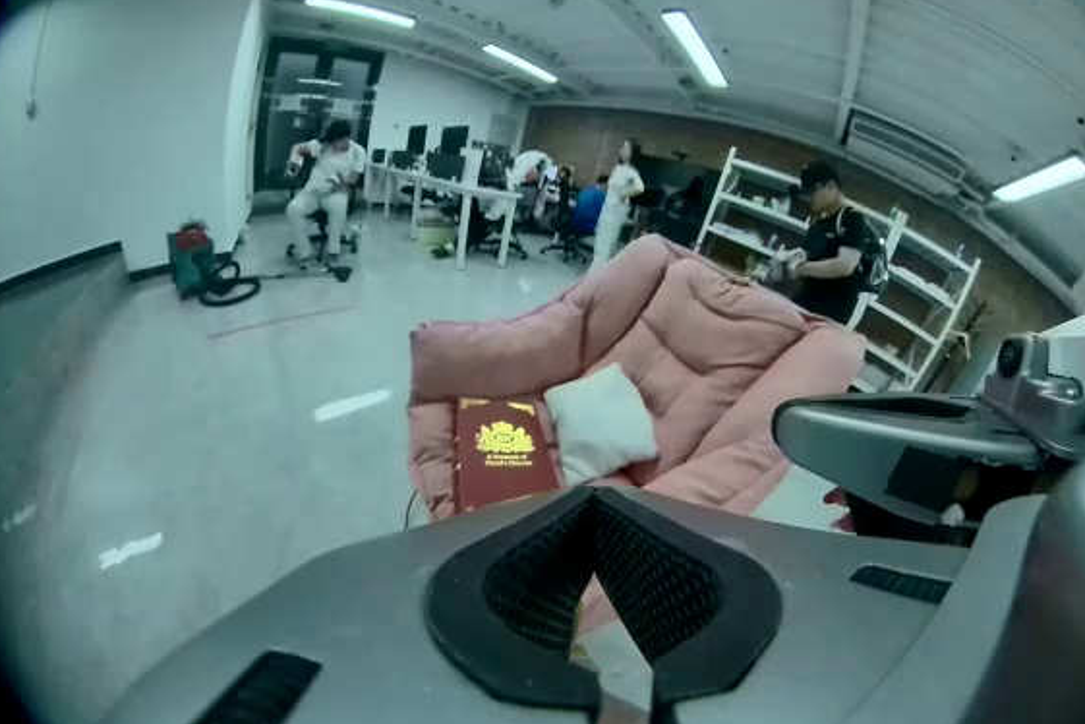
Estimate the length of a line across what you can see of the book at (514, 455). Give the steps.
Actual size: about 17.4 cm
Edge pixels: (455, 455), (554, 455)
Apparent size = 554 - 455 = 99 px
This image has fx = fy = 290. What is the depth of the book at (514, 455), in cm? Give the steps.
Distance from the camera = focal length * actual size / apparent size = 290 * 17.4 / 99 = 51.0 cm
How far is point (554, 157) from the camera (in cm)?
468.7
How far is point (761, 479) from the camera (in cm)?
35.4
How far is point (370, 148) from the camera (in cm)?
334.6
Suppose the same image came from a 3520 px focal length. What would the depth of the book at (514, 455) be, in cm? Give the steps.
Distance from the camera = focal length * actual size / apparent size = 3520 * 17.4 / 99 = 618.7 cm
